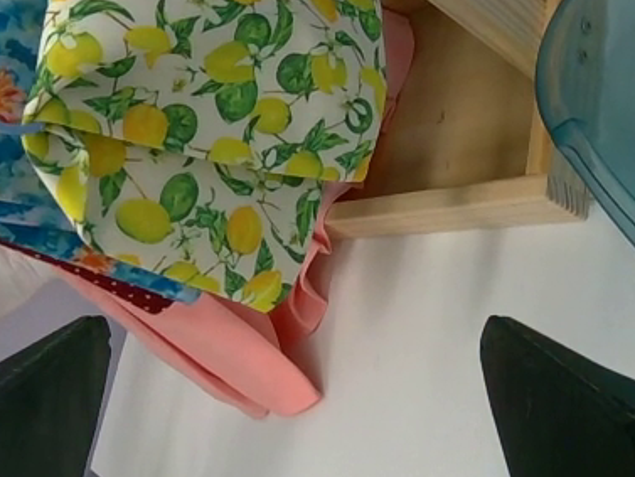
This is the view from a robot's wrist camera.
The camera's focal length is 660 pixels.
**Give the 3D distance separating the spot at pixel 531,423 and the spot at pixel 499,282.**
37.0 centimeters

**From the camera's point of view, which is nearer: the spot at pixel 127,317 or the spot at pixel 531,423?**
The spot at pixel 531,423

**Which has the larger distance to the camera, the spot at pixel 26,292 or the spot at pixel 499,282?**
The spot at pixel 26,292

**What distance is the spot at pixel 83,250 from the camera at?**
35.8 centimeters

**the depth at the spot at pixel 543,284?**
45.0 centimeters

